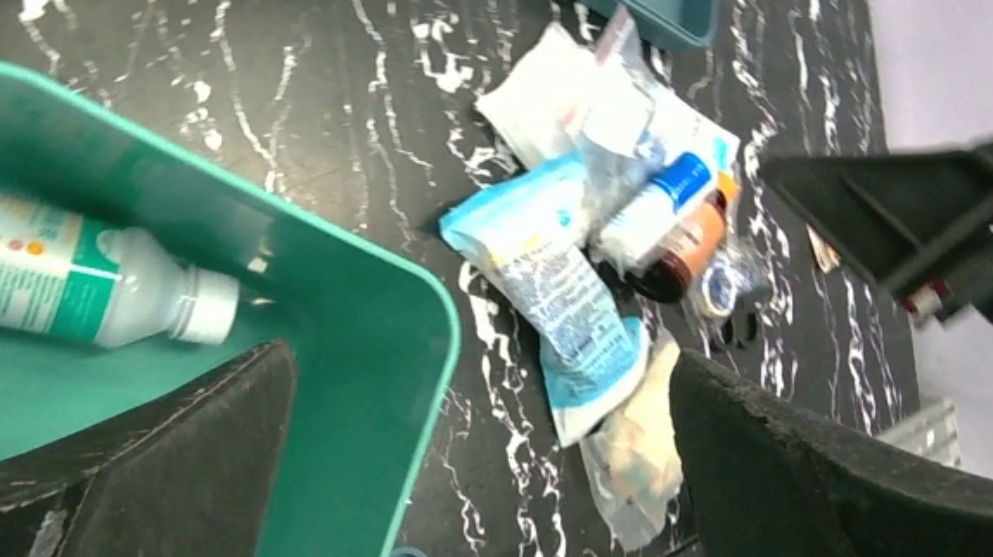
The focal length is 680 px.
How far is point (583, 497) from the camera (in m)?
0.412
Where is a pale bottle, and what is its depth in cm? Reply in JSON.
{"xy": [82, 270], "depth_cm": 22.4}
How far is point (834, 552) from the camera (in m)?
0.077
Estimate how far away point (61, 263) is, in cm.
22.1
